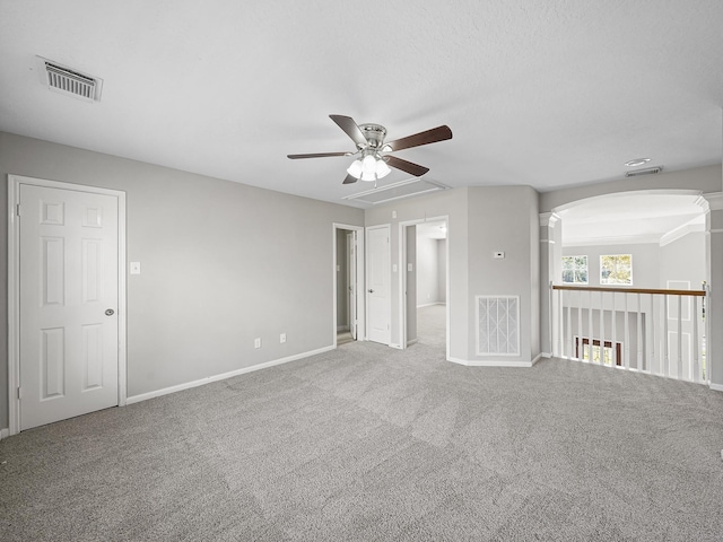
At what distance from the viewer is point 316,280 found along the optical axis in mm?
4824

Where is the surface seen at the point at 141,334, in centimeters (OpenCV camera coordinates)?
(-226, 66, 312)

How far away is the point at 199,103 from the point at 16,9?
0.83m

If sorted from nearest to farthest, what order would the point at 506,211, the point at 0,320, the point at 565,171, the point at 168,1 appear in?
the point at 168,1 → the point at 0,320 → the point at 565,171 → the point at 506,211

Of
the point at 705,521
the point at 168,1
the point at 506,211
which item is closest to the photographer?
the point at 168,1

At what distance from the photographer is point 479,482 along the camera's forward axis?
1907 millimetres

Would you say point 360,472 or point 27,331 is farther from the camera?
point 27,331

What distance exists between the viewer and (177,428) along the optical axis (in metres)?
2.58

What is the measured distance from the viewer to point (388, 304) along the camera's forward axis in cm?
525

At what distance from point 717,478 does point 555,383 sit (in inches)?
61.8

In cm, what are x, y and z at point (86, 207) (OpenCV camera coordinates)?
(-254, -59, 281)

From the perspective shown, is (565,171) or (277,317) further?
(277,317)

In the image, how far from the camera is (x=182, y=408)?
2955 mm

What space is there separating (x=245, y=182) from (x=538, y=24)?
132 inches

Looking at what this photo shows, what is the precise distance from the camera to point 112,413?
2.84 m

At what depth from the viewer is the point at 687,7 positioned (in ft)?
4.29

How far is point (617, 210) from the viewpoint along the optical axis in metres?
5.90

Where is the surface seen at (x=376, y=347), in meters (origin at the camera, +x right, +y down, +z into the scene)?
(0.26, 1.29, 5.14)

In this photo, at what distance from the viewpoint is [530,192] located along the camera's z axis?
13.5 ft

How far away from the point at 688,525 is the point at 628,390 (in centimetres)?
207

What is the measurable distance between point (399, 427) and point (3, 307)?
3355 millimetres

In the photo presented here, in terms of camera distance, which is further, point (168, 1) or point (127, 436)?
point (127, 436)

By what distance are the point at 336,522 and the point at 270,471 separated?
24.5 inches
